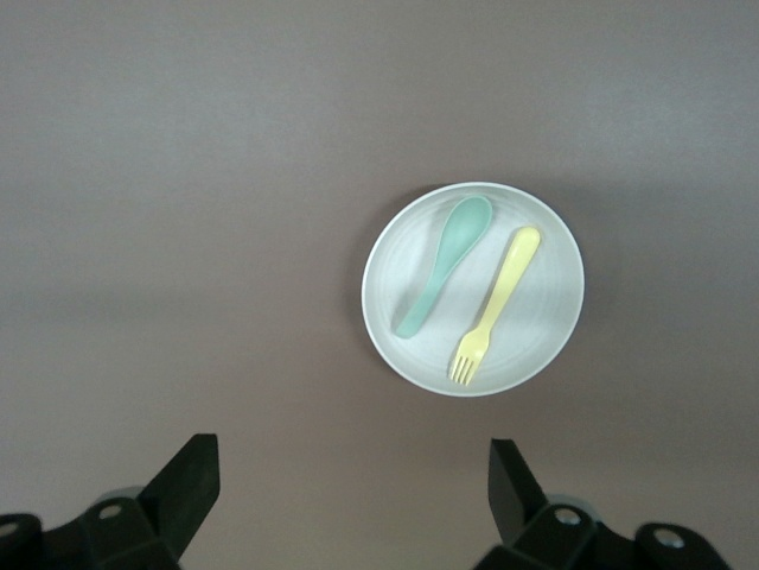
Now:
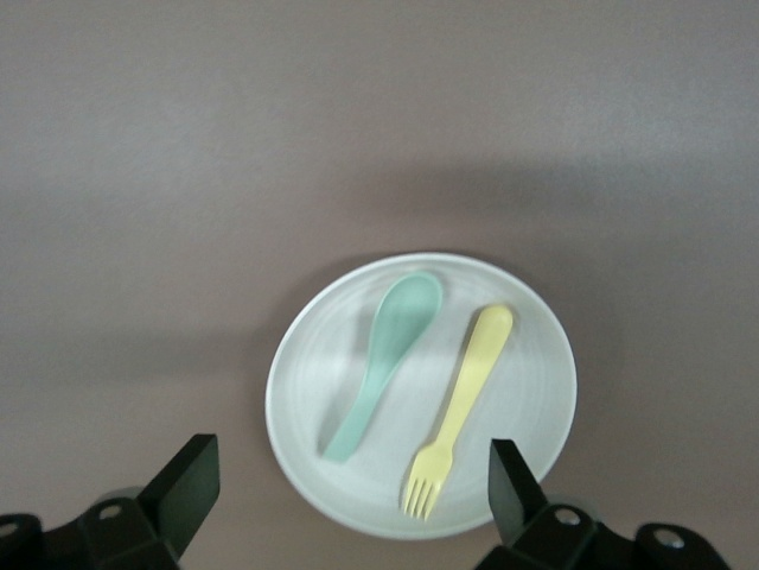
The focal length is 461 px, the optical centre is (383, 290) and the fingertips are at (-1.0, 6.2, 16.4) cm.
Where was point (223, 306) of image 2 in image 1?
[333, 219]
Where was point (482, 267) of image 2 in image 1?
[522, 194]
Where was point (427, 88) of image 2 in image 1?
[490, 66]
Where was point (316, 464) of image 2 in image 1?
[390, 338]
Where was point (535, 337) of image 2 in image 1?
[556, 254]
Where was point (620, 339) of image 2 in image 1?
[620, 260]
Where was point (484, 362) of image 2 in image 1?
[516, 271]
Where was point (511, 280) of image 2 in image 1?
[543, 206]
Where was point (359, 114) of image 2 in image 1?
[441, 83]
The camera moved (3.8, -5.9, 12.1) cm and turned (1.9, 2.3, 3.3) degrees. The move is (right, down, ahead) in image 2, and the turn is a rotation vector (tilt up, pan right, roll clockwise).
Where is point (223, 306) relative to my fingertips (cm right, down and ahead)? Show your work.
In image 1: (333, 219)
Lens distortion: small
With the camera's turn undone = (333, 219) rotated by (-1.9, -2.3, -3.3) degrees = (311, 238)
Shift in x = 311 - 223 = 88 px
Pixels from centre = 311 - 383 = -72 px
Depth = (focal length × move right - pixels from centre × move ahead) / shift = (461 × 3.8 - (-72) × 12.1) / 88 = (1751.8 - (-871.2)) / 88 = 2623 / 88 = 29.8 cm
Right of the camera = (x - centre x) × depth / focal length = (223 - 383) × 29.8 / 461 = -10.3 cm
Down from the camera = (y - centre y) × depth / focal length = (306 - 290) × 29.8 / 461 = 1.0 cm
Offset = (right, down, depth) - fingertips = (-10.3, 1.0, 29.8) - (-1.0, 6.2, 16.4) = (-9.3, -5.2, 13.4) cm
Would closing now pinch that exact spot? no
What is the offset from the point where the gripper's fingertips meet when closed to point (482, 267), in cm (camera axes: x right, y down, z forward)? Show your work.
In image 1: (522, 194)
Lens distortion: small
With the camera's turn undone = (522, 194) rotated by (-1.9, -2.3, -3.3) degrees = (496, 204)
Shift in y = 204 - 267 = -63 px
Pixels from centre = 204 - 290 = -86 px
Depth = (focal length × move down - pixels from centre × move ahead) / shift = (461 × (-5.9) - (-86) × 12.1) / (-63) = (-2719.9 - (-1040.6)) / (-63) = -1679.3 / (-63) = 26.7 cm
Right of the camera = (x - centre x) × depth / focal length = (482 - 383) × 26.7 / 461 = 5.7 cm
Down from the camera = (y - centre y) × depth / focal length = (267 - 290) × 26.7 / 461 = -1.3 cm
Offset = (right, down, depth) - fingertips = (5.7, -1.3, 26.7) - (-1.0, 6.2, 16.4) = (6.7, -7.5, 10.3) cm
Would closing now pinch that exact spot? no
